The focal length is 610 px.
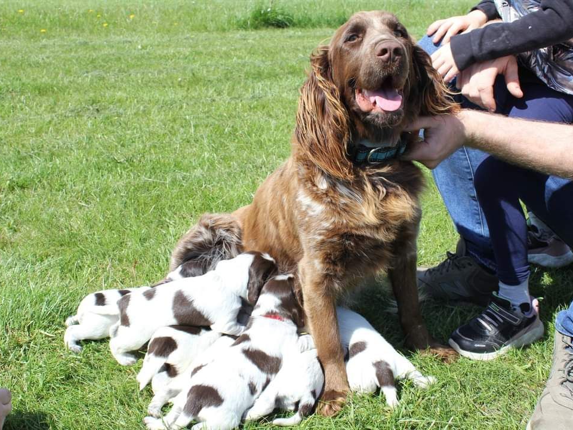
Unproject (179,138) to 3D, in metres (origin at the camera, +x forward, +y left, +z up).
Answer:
(5.92, 1.04, 0.75)

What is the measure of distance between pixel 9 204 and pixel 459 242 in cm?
312

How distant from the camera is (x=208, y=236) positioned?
3603mm

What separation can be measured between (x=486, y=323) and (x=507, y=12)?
1.51 m

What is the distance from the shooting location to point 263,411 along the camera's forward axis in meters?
2.37

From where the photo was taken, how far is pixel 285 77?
880 cm

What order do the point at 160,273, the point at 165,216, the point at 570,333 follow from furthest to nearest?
the point at 165,216, the point at 160,273, the point at 570,333

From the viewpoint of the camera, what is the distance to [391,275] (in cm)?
302

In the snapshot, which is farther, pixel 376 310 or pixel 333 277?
pixel 376 310

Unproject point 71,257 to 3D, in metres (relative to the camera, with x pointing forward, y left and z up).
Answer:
(3.63, 1.28, -0.25)

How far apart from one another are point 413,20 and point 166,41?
6.54 metres

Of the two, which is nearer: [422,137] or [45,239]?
[422,137]

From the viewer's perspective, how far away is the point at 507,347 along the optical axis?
2866 mm

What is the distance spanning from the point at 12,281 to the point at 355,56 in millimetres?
2190

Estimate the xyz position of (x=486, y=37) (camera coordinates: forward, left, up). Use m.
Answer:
(2.70, -0.89, 0.79)

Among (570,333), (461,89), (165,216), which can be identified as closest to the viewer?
(570,333)

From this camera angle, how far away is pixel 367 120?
262cm

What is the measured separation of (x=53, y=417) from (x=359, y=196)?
155 cm

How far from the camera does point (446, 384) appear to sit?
8.54 ft

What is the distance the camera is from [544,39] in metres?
2.57

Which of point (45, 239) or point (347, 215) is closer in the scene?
point (347, 215)

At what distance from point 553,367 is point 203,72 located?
7.52 meters

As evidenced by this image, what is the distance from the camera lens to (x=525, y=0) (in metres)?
2.78
